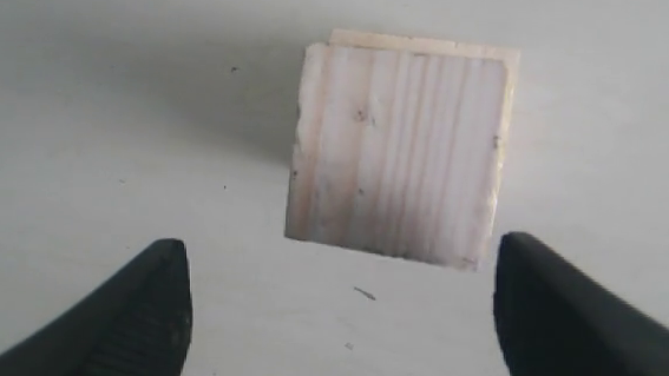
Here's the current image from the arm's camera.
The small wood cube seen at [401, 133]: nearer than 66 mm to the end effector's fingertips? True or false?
true

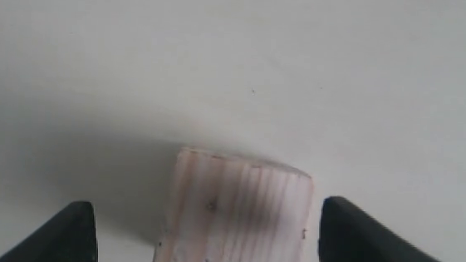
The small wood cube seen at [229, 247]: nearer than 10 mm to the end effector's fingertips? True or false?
false

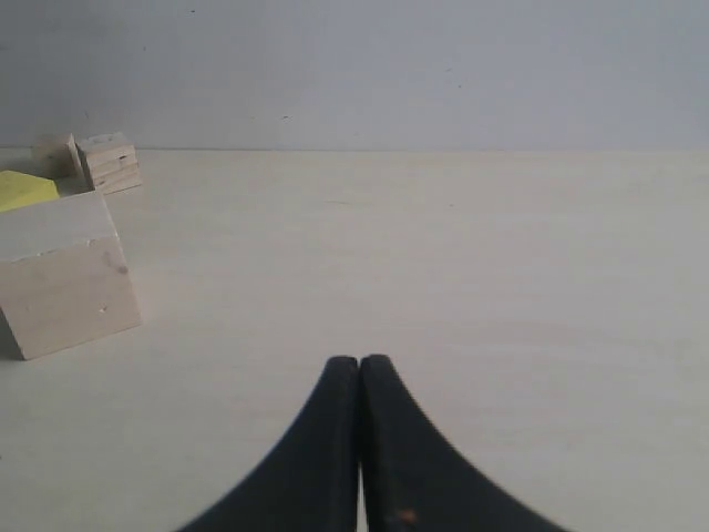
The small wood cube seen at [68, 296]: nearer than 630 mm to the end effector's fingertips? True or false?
true

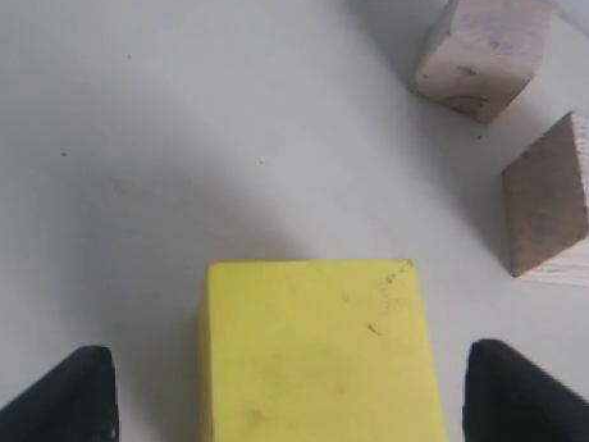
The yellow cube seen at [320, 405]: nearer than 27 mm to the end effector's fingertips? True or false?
false

